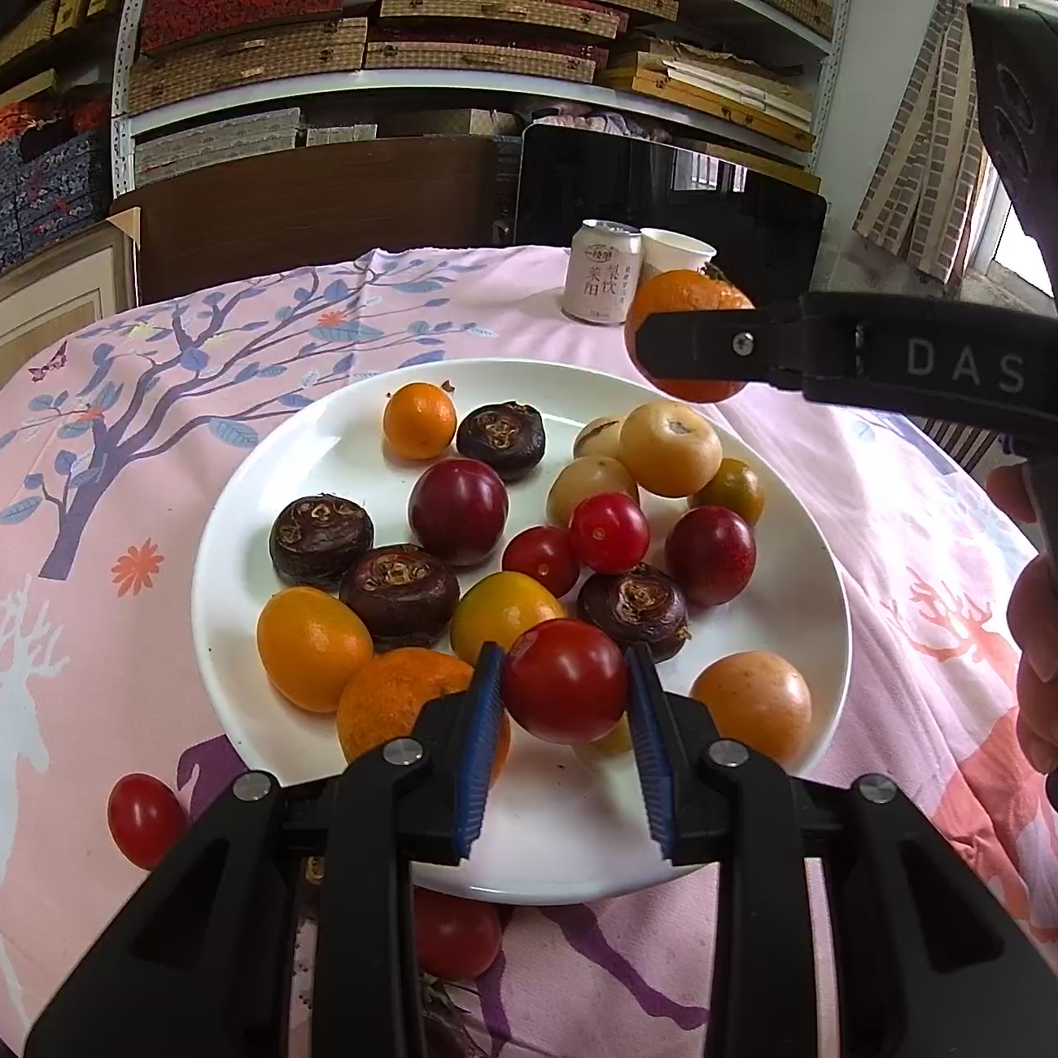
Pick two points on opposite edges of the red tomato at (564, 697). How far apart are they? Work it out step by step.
Physical span ≈ 3.0 cm
Opposite edges: (560, 744), (571, 618)
Span in pixels = sqrt((571 - 560)^2 + (744 - 618)^2) = 126 px
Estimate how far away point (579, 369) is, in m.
0.276
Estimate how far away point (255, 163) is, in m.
0.678
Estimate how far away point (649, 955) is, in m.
0.112
